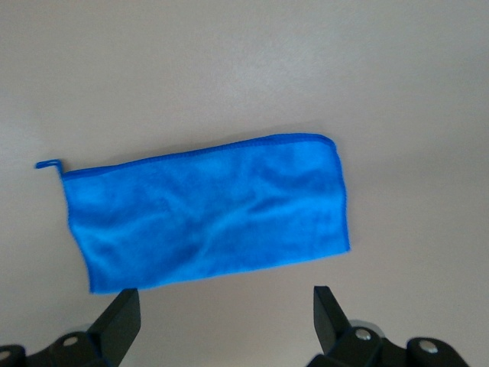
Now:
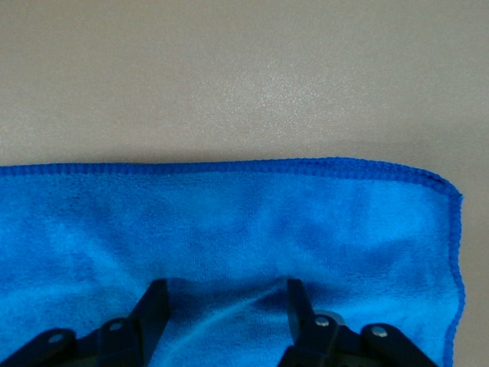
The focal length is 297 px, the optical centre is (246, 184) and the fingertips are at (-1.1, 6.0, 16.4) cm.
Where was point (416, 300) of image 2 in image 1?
[322, 197]
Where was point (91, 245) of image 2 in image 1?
[166, 194]
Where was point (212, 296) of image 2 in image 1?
[225, 209]
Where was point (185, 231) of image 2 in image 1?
[208, 181]
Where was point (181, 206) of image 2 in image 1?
[204, 169]
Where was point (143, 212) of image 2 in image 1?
[187, 175]
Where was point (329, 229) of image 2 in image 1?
[276, 169]
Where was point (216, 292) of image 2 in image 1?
[227, 207]
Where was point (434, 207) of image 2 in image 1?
[327, 151]
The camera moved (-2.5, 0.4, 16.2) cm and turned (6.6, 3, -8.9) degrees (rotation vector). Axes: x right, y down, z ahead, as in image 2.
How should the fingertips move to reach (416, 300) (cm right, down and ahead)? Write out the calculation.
In image 1: (322, 197)
Lens distortion: small
With the camera's turn undone = (322, 197) rotated by (-6.6, -3, 8.9) degrees = (301, 242)
Shift in x = 301 − 416 = -115 px
Pixels from centre = 301 − 246 = 55 px
Depth = (focal length × move right − pixels from centre × move ahead) / shift = (297 × (-2.5) − 55 × 16.2) / (-115) = (-742.5 − 891) / (-115) = -1633.5 / (-115) = 14.2 cm
Right of the camera = (x − centre x) × depth / focal length = (416 − 246) × 14.2 / 297 = 8.1 cm
Down from the camera = (y − centre y) × depth / focal length = (300 − 184) × 14.2 / 297 = 5.5 cm
Offset = (right, down, depth) − fingertips = (8.1, 5.5, 14.2) − (-1.1, 6.0, 16.4) = (9.2, -0.5, -2.2) cm
Between the fingers? no
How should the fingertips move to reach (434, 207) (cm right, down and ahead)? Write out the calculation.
In image 1: (327, 151)
Lens distortion: small
With the camera's turn undone = (327, 151) rotated by (-6.6, -3, 8.9) degrees = (312, 197)
Shift in x = 312 − 434 = -122 px
Pixels from centre = 312 − 246 = 66 px
Depth = (focal length × move right − pixels from centre × move ahead) / shift = (297 × (-2.5) − 66 × 16.2) / (-122) = (-742.5 − 1069.2) / (-122) = -1811.7 / (-122) = 14.8 cm
Right of the camera = (x − centre x) × depth / focal length = (434 − 246) × 14.8 / 297 = 9.4 cm
Down from the camera = (y − centre y) × depth / focal length = (207 − 184) × 14.8 / 297 = 1.1 cm
Offset = (right, down, depth) − fingertips = (9.4, 1.1, 14.8) − (-1.1, 6.0, 16.4) = (10.5, -4.9, -1.6) cm
Between the fingers? no
